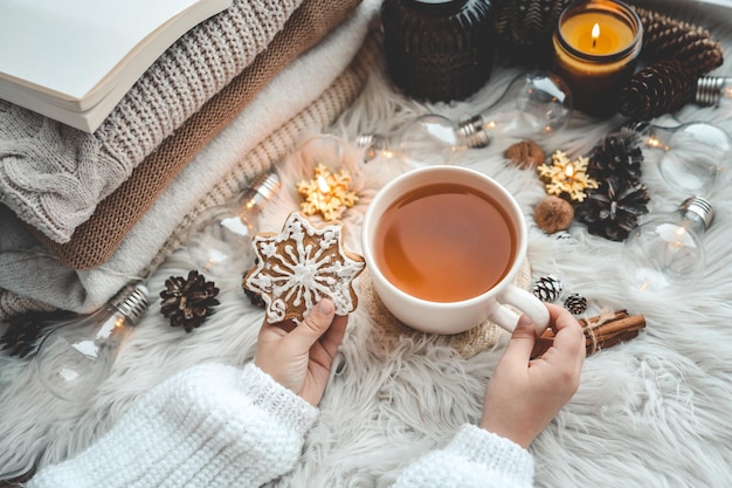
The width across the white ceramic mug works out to 107 mm.
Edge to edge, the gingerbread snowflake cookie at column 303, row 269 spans 78 mm.
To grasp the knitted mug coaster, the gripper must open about 103 mm.
